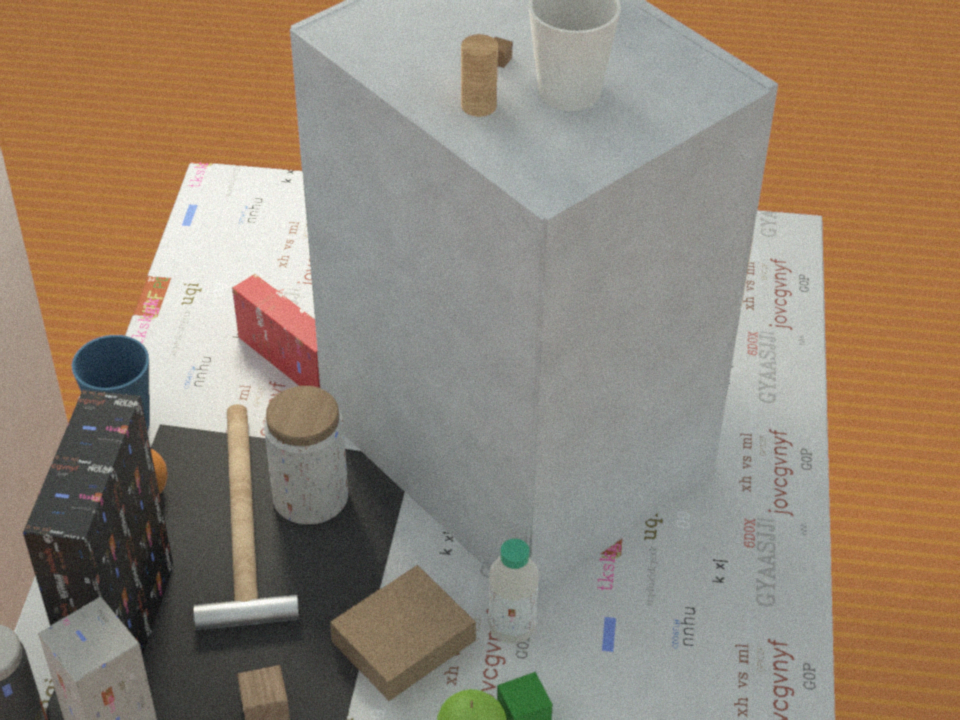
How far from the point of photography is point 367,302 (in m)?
1.825

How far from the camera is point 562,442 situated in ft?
5.647

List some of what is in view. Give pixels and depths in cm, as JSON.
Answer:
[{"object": "bottle", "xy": [513, 593], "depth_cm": 177.8}]

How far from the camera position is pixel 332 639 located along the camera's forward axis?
1837mm

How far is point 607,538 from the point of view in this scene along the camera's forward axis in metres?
1.918

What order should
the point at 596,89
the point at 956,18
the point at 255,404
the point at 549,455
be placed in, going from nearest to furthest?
the point at 596,89 < the point at 549,455 < the point at 255,404 < the point at 956,18

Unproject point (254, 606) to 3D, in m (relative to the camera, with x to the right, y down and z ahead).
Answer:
(-0.242, 0.264, 1.841)

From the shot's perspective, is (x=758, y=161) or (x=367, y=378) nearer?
(x=758, y=161)

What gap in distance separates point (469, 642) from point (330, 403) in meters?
0.300

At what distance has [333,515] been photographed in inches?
76.83

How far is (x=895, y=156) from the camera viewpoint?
12.372ft

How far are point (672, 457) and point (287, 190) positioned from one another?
0.738 m

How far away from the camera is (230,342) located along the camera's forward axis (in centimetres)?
215.4

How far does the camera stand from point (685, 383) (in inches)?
72.06

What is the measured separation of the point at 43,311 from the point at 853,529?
5.322 feet

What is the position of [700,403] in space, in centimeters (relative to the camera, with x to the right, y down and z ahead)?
(24.2, 4.8, 188.2)

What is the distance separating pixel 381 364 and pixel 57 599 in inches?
17.01

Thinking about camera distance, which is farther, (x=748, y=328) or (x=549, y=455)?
(x=748, y=328)
